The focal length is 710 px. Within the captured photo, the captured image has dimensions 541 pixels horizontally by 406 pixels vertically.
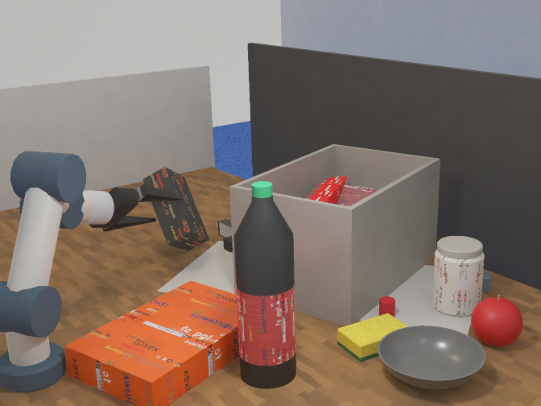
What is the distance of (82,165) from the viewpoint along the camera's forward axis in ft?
3.795

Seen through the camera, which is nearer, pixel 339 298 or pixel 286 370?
pixel 286 370

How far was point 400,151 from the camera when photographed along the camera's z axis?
1839 millimetres

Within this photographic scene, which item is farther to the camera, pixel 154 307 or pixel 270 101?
pixel 270 101

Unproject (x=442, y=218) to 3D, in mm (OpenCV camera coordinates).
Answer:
(430, 39, 1770)

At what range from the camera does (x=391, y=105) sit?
183.0cm

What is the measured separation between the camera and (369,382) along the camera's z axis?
1.091m

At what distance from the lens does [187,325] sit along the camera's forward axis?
46.17 inches

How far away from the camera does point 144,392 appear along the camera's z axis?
1.034 m

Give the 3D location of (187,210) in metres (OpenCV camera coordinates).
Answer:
(-0.177, 0.016, 1.541)

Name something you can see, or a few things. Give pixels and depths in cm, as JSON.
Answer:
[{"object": "sponge", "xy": [366, 336], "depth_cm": 116.5}, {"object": "jar", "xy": [457, 275], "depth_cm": 125.0}, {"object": "bowl", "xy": [431, 356], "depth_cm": 114.5}, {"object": "box", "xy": [177, 213], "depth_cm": 151.1}]

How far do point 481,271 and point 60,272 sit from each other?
864 mm

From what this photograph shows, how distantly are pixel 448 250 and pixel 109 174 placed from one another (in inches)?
45.73

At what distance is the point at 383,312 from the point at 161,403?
0.442 meters

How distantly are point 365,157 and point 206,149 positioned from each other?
0.813m

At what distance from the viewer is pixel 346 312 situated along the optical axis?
4.116 ft

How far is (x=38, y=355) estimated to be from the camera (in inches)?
43.78

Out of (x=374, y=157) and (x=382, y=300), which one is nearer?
(x=382, y=300)
